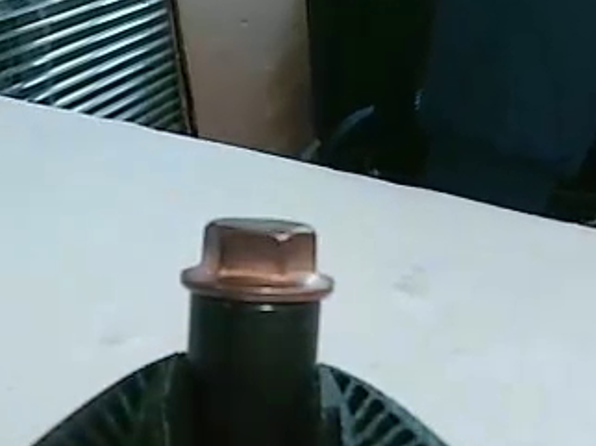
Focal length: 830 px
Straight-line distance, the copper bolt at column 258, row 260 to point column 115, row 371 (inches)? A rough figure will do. 9 in
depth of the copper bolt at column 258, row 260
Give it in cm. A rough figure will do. 12 cm
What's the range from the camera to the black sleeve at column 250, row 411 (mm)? 118 mm
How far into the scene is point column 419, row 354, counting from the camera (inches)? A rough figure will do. 14 in
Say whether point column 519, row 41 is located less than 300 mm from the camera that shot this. no
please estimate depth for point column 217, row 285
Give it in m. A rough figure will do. 0.12 m
